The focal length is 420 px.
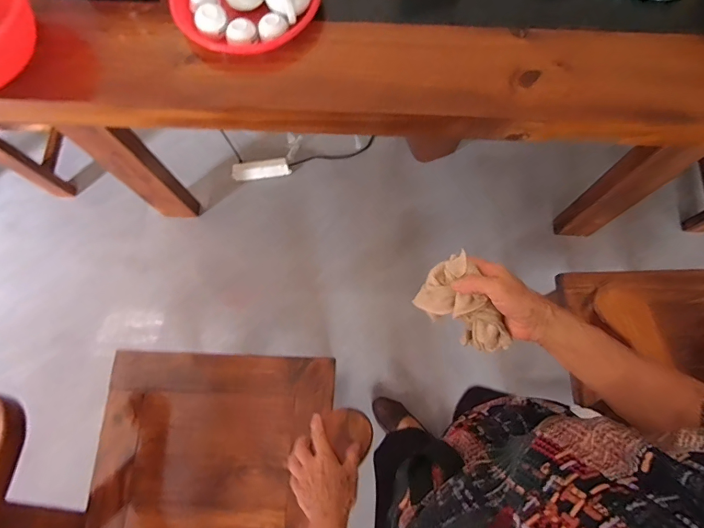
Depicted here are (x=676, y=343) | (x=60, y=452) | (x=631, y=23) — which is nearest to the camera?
(x=631, y=23)

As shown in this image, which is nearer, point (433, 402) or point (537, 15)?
point (537, 15)

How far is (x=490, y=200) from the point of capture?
4.591ft

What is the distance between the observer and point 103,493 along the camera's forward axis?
83.3 cm

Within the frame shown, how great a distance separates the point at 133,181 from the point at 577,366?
115.8 cm

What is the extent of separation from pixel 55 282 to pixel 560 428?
1.822m

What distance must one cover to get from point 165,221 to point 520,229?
125.4 centimetres

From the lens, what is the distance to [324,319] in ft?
4.451

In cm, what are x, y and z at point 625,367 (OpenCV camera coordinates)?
(26.1, 9.8, 38.5)

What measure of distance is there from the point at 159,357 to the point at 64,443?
3.199ft

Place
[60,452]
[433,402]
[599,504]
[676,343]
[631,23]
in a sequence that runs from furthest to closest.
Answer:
[60,452], [433,402], [676,343], [631,23], [599,504]

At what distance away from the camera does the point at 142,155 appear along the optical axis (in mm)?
1072

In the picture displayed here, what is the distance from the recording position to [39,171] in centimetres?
131.3

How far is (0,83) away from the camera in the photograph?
28.89 inches

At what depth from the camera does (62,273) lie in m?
1.638

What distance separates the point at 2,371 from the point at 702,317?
2.027 metres

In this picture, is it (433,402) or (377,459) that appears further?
(433,402)

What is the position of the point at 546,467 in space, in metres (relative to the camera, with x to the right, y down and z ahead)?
(0.134, 0.139, 0.279)

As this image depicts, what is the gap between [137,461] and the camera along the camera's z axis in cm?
87.1

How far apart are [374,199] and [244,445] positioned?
86.9cm

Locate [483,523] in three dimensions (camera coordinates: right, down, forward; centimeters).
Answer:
(9.3, 18.3, 28.9)

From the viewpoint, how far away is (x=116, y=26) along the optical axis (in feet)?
2.754

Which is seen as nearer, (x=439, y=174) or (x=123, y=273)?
(x=439, y=174)
